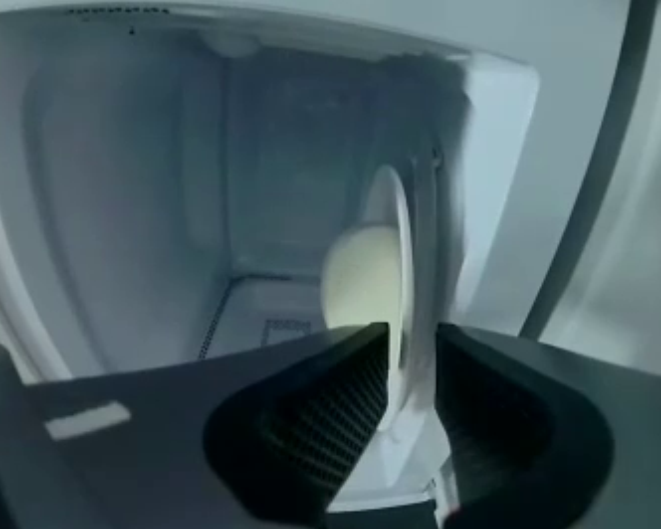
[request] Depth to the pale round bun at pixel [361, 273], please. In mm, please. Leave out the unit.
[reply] 148
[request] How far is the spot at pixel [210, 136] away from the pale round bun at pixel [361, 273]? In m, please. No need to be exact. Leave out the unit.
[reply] 0.26
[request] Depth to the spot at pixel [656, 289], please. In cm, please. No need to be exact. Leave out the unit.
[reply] 7
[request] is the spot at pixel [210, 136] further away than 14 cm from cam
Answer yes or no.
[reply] Yes.
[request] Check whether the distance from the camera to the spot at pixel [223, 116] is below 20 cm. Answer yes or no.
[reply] No.
